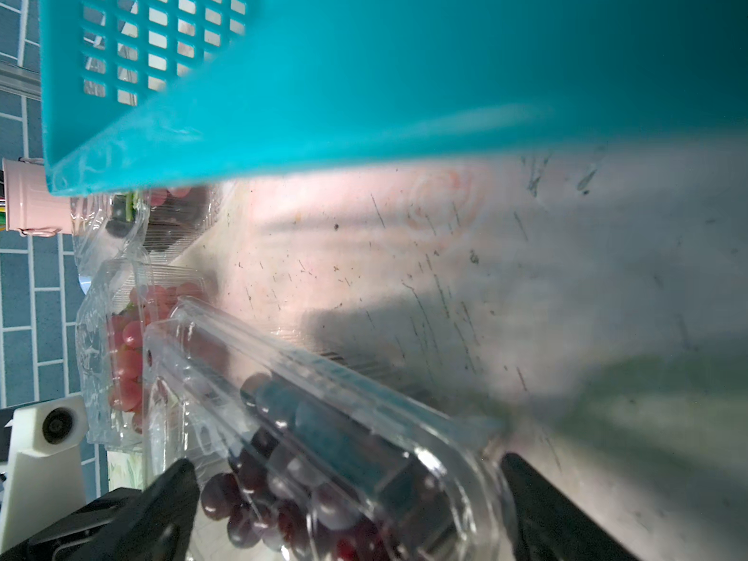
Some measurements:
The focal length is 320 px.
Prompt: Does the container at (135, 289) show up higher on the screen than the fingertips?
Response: yes

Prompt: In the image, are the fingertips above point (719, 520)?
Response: yes

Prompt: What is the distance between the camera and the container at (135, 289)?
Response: 22.7 centimetres

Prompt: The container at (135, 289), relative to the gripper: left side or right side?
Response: left

